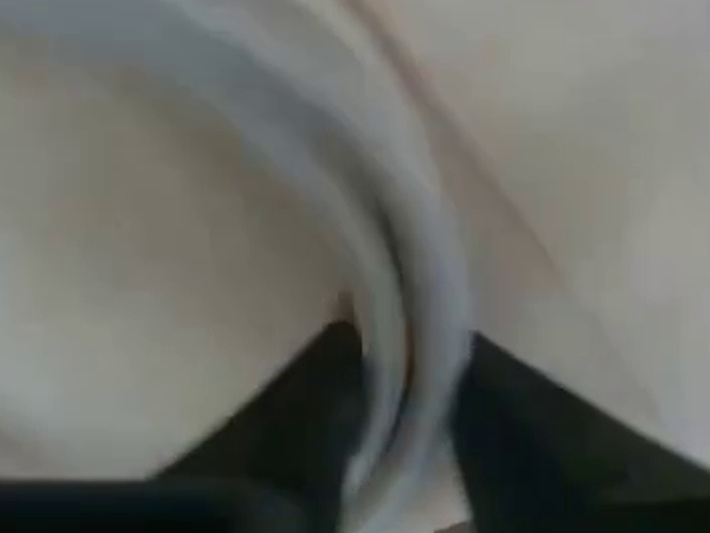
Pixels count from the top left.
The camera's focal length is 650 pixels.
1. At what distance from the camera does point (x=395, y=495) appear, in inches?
About 4.5 inches
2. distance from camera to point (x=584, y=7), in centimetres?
About 9.5 centimetres
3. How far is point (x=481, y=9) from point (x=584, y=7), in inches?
About 0.6 inches
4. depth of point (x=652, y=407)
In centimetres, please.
About 12.6 centimetres
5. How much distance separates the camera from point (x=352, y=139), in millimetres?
About 96 millimetres
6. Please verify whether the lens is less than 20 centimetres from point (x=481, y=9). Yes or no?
Yes
